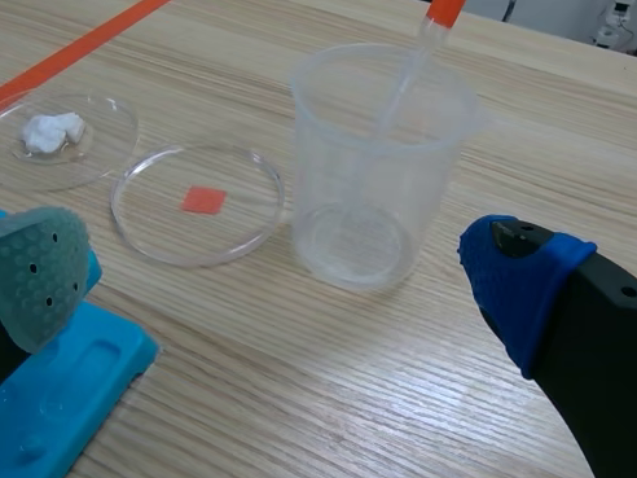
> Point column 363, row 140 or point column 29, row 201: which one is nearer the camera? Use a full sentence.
Weighing point column 363, row 140 against point column 29, row 201 for camera distance, the nearer is point column 363, row 140.
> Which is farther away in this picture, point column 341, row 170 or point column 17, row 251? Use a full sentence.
Comparing how far point column 341, row 170 and point column 17, row 251 are from the camera, the farther is point column 341, row 170.
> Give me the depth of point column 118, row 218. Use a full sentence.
From the viewpoint of this photo, point column 118, row 218 is 26.8 cm away.
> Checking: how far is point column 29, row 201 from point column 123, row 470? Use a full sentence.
The 3D distance between point column 29, row 201 and point column 123, row 470 comes to 15.6 cm.
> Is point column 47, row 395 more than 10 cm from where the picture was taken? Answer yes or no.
Yes.
